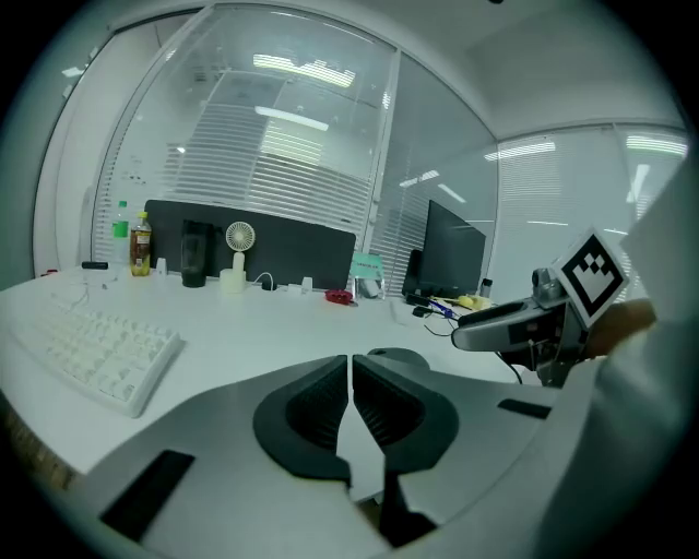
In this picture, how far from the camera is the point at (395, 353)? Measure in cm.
It's about 26.4 cm away.

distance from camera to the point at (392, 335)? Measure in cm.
Roughly 38.6 cm from the viewpoint.

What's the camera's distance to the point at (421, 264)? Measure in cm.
Approximately 64.5 cm.

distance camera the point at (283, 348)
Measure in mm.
I'd say 255 mm.

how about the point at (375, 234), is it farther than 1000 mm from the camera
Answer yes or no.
no

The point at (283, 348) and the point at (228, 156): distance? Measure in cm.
68.8 cm

